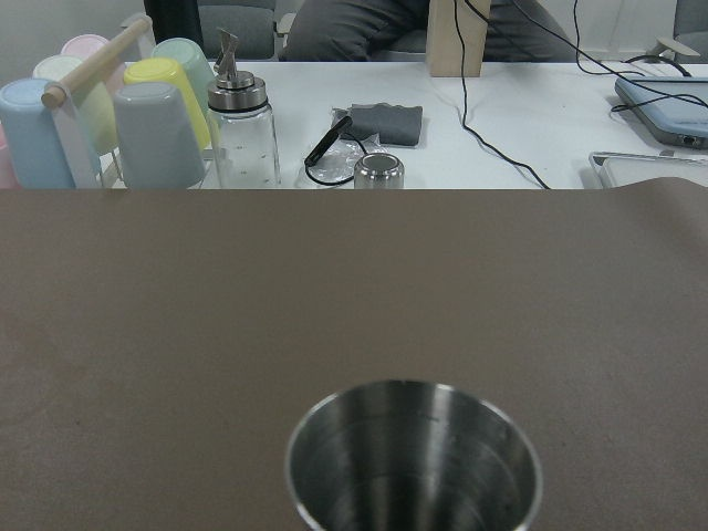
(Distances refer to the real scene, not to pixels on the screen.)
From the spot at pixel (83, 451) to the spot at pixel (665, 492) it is 26.2 centimeters.
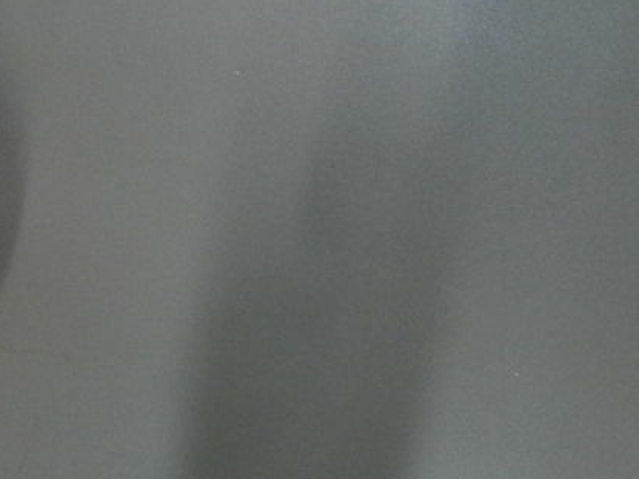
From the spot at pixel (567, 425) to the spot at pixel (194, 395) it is 15.6 centimeters.
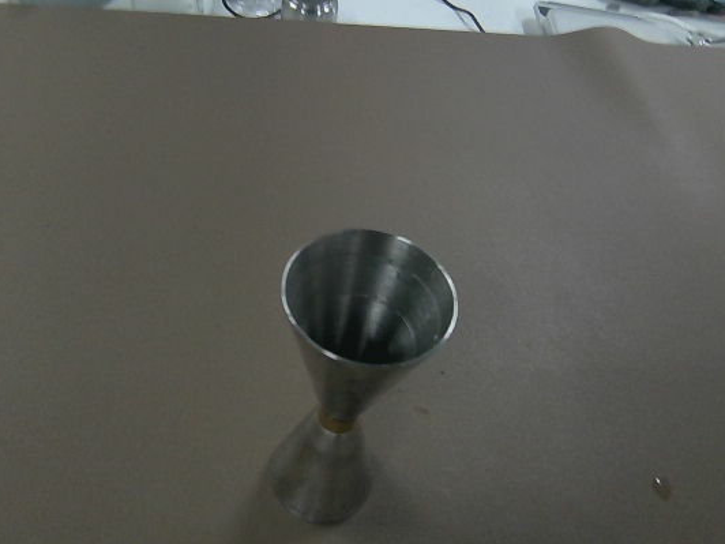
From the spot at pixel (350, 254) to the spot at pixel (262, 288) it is 13.2 centimeters.
